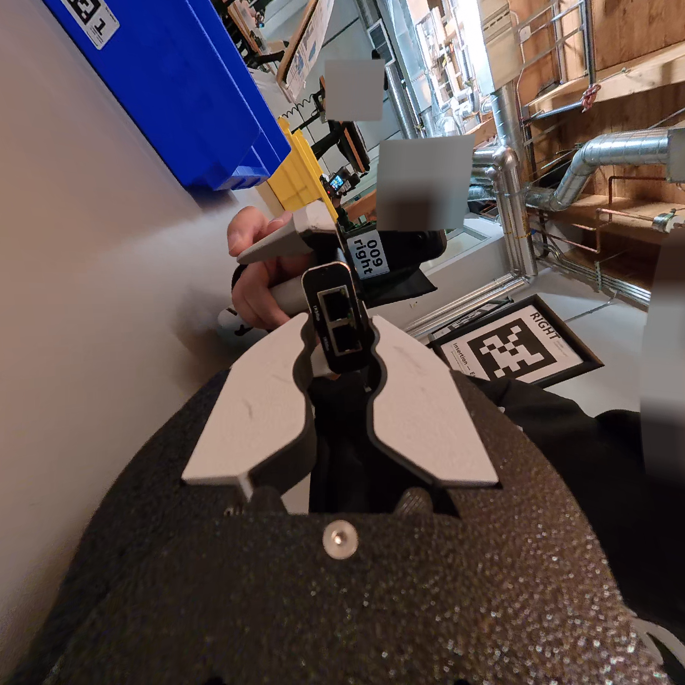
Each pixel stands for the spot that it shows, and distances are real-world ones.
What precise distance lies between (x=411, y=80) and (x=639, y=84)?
3988mm

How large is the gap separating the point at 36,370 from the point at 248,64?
17.058ft

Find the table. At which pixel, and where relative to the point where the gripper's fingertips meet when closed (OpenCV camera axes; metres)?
[92,296], offset (-0.137, -0.015, 0.015)

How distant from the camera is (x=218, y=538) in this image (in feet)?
0.161

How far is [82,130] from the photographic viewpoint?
209 mm

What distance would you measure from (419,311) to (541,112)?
8.360 feet

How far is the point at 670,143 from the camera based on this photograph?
166.1cm

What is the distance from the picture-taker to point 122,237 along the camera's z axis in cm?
19.8

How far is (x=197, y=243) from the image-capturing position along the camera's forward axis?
278mm

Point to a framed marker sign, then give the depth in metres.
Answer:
(512, 352), 0.748 metres

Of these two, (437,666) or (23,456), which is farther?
(23,456)

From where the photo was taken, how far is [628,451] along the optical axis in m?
0.310

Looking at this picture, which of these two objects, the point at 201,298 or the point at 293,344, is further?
the point at 201,298

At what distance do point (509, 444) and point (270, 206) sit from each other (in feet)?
2.141

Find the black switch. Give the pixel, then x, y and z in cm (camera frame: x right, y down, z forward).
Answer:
(338, 331), at (-0.2, -0.5, 13.2)

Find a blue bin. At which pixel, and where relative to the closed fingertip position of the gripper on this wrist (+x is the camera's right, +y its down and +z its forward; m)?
(166,85), offset (-0.156, -0.218, 0.113)

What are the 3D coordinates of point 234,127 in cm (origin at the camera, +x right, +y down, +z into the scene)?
(-10.1, -20.0, 26.8)

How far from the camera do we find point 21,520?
0.098 metres

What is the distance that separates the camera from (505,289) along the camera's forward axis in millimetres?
3833

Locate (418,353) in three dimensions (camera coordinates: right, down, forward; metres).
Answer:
(0.027, 0.004, 0.100)

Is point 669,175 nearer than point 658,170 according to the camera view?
Yes
